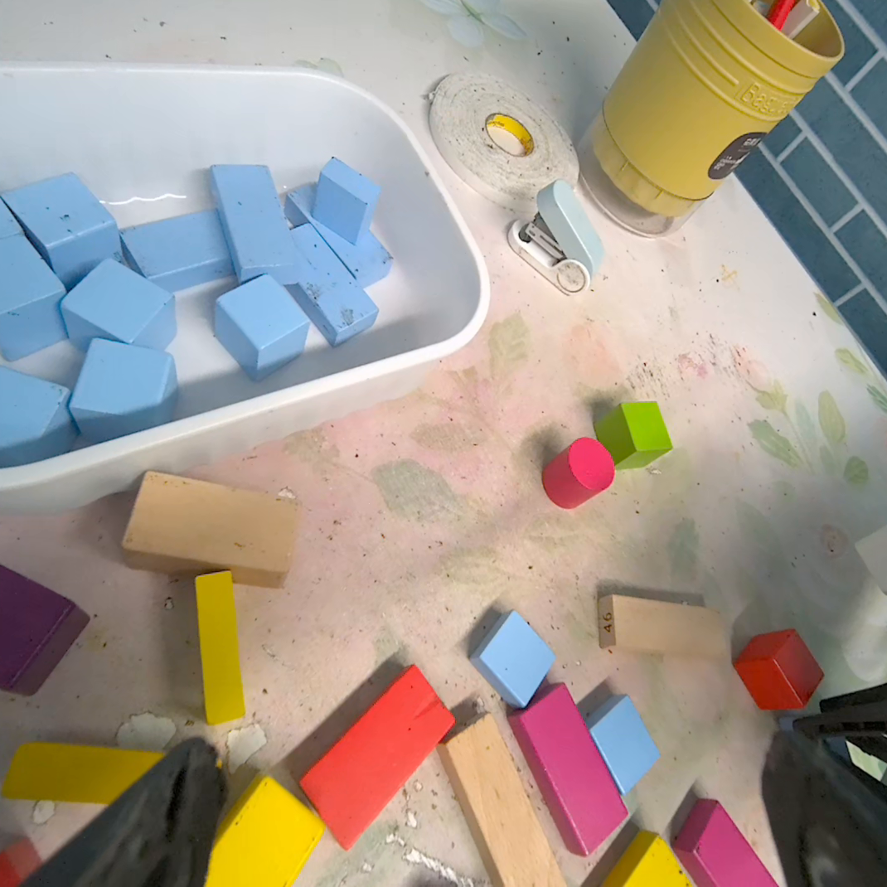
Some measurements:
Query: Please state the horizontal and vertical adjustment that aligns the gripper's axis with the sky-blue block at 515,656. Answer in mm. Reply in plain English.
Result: The sideways and vertical offset from the gripper's axis to the sky-blue block at 515,656 is 12 millimeters to the right and 120 millimeters down.
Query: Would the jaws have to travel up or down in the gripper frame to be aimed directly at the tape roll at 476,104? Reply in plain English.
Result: In the gripper's frame, the vertical direction toward the tape roll at 476,104 is up.
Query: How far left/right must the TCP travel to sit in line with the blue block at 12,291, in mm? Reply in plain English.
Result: The left/right gap between the gripper fingers and the blue block at 12,291 measures 185 millimeters to the left.
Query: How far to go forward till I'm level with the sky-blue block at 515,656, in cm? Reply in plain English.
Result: The sky-blue block at 515,656 lies ahead of the gripper tips, along the gripper axis, by 12.4 centimeters.
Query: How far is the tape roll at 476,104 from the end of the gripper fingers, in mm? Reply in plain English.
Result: Measured at the fingertips, my distance to the tape roll at 476,104 is 436 millimeters.
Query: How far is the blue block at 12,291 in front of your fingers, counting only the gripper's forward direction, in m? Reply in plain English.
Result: Depth-wise, along the approach, the blue block at 12,291 lies in front of the fingers by 0.153 meters.
